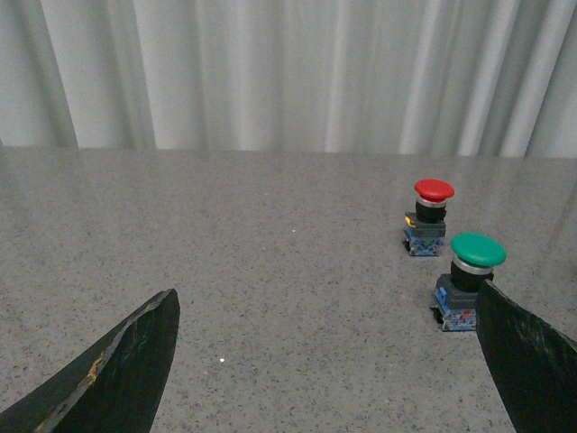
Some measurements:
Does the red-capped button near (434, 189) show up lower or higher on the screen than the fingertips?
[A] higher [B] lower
A
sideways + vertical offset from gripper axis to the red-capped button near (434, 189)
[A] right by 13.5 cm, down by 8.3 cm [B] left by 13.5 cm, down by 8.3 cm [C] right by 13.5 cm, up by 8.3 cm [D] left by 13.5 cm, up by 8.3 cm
A
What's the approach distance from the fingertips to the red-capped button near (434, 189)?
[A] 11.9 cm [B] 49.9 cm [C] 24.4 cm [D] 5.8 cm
C
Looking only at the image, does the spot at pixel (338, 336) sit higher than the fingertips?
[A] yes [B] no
B
